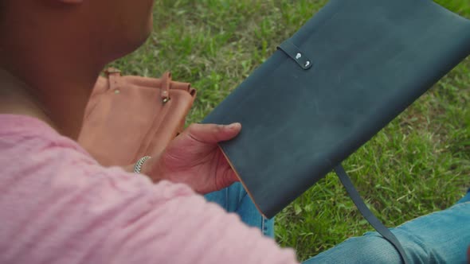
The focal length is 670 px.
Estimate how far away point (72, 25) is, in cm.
78.7
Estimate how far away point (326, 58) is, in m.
1.045
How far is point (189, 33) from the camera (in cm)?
169.1
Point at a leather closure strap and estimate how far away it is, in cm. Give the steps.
Position in the image: (295, 54)
Edges: (282, 43), (311, 67)
Span in pixels = sqrt((311 - 282)^2 + (67 - 43)^2) = 38 px
True span ≈ 6.0 cm
Distance = focal length * true span / span in pixels = 670 * 6.0 / 38 = 105.8 cm
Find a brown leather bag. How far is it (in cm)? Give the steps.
Position in the image: (133, 117)
Edges: (79, 142), (193, 88)
Span in pixels = sqrt((193 - 79)^2 + (142 - 88)^2) = 126 px
True span ≈ 24.3 cm
Distance = focal length * true span / span in pixels = 670 * 24.3 / 126 = 129.2 cm
